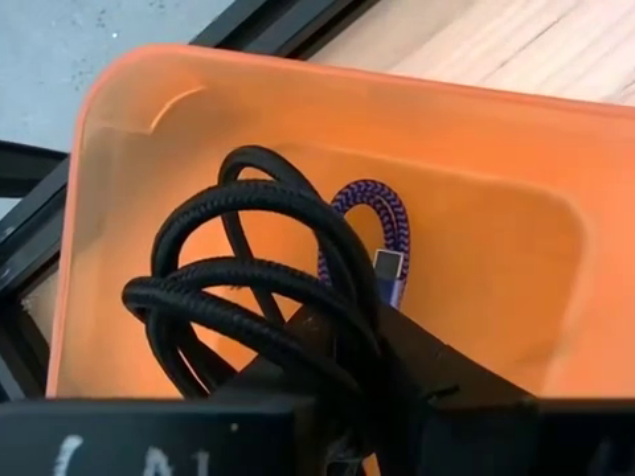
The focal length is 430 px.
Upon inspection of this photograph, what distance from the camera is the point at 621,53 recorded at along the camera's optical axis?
4.60 inches

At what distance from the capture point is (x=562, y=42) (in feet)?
0.39

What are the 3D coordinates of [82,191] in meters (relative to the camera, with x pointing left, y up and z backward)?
(0.046, 0.009, -0.082)

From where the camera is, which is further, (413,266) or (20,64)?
(20,64)

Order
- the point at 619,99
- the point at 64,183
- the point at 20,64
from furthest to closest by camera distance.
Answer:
1. the point at 20,64
2. the point at 64,183
3. the point at 619,99

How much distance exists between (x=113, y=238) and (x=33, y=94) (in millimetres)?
1320

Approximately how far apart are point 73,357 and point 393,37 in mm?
121

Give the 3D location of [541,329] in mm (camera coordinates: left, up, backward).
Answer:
(-66, -27, -127)

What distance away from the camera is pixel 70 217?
0.08 metres

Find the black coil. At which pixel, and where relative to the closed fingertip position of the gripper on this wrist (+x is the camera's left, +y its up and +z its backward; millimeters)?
(336, 336), offset (4, 1, 25)

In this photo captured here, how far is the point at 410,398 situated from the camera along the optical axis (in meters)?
0.07

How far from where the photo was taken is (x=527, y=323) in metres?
0.13

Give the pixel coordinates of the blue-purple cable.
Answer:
(400, 225)

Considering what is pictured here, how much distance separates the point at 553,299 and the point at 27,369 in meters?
0.19

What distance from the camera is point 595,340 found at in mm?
123

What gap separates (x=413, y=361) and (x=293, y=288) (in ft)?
0.08

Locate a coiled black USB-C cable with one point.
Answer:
(238, 291)

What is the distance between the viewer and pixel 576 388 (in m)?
0.12

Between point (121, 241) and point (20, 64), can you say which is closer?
point (121, 241)

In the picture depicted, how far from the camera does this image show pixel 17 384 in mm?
155
